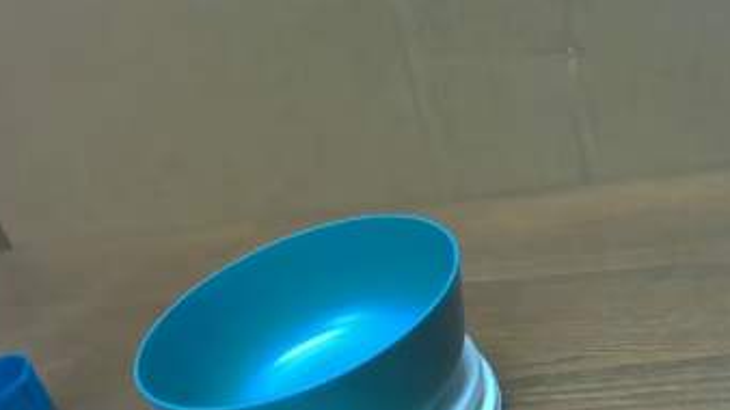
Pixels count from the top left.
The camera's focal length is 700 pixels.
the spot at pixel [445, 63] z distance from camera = 64.1 cm
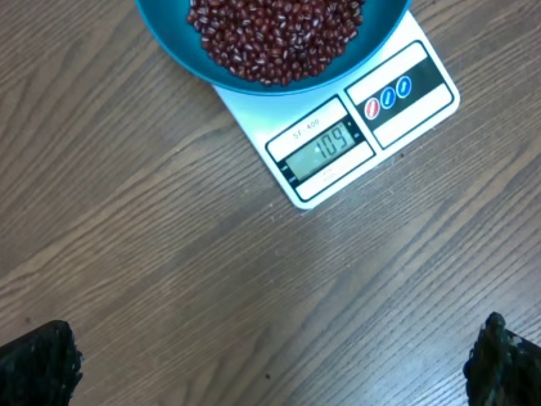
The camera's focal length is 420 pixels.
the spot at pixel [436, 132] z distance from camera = 33.1 cm
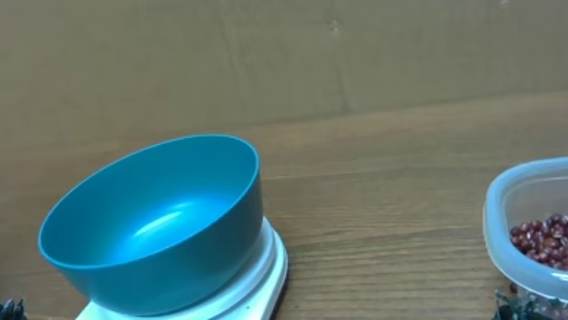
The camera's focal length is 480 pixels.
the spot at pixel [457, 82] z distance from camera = 59.3 cm
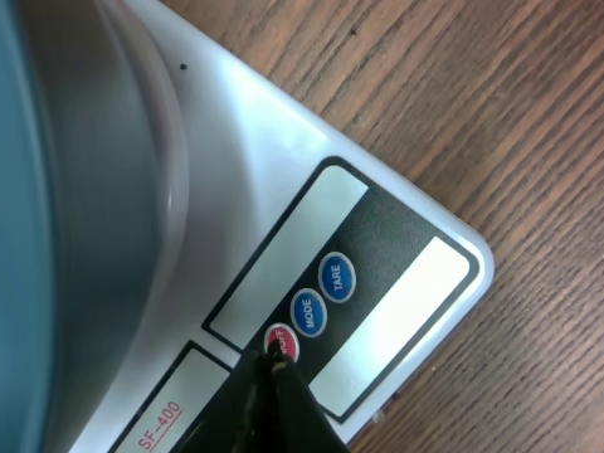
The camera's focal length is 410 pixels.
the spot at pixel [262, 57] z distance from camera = 13.8 cm
